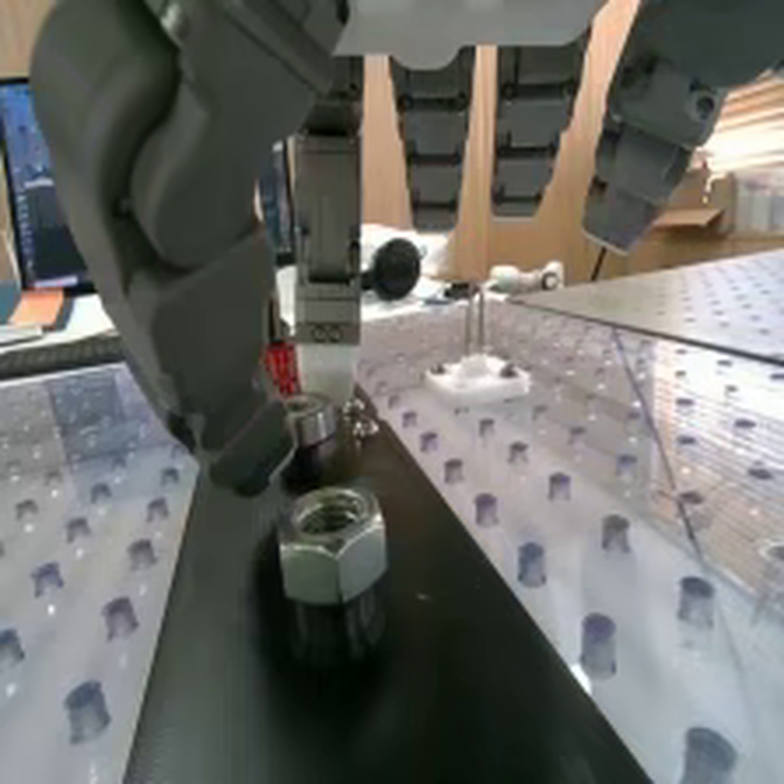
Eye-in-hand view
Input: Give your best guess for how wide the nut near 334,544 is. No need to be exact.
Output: 2cm
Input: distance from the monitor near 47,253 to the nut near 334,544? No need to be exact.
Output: 111cm
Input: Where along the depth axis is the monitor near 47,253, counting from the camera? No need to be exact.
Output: 94cm
